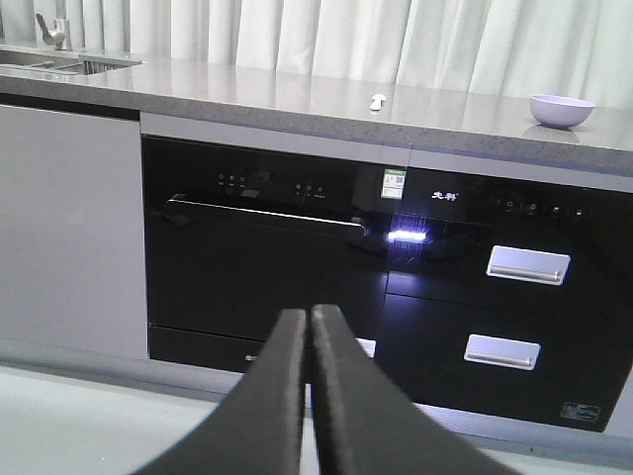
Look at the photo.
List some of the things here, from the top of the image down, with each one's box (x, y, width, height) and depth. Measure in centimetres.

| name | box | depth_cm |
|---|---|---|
| metal faucet | [36, 0, 35, 50] | 148.2 |
| metal sink | [0, 46, 141, 29] | 145.4 |
| small white object | [530, 94, 65, 34] | 105.8 |
| small white object | [486, 245, 85, 41] | 108.7 |
| small white object | [464, 333, 77, 38] | 117.8 |

